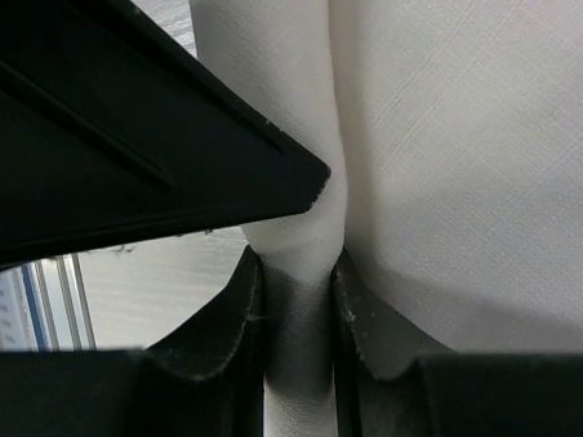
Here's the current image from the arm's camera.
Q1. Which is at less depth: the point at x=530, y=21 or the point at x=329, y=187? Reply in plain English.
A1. Between the point at x=530, y=21 and the point at x=329, y=187, the one more in the foreground is the point at x=530, y=21.

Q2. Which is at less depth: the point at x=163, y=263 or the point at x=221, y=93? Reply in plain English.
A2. Between the point at x=163, y=263 and the point at x=221, y=93, the one more in the foreground is the point at x=221, y=93.

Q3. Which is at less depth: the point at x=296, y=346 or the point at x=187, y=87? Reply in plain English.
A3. Between the point at x=296, y=346 and the point at x=187, y=87, the one more in the foreground is the point at x=187, y=87.

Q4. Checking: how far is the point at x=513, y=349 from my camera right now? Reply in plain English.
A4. The camera depth at the point at x=513, y=349 is 12.2 cm.

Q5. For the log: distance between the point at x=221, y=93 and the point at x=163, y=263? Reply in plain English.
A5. The actual distance between the point at x=221, y=93 and the point at x=163, y=263 is close to 12.8 cm.

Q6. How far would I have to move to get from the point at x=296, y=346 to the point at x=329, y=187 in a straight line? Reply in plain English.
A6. Measured in 3D, the distance from the point at x=296, y=346 to the point at x=329, y=187 is 4.4 cm.

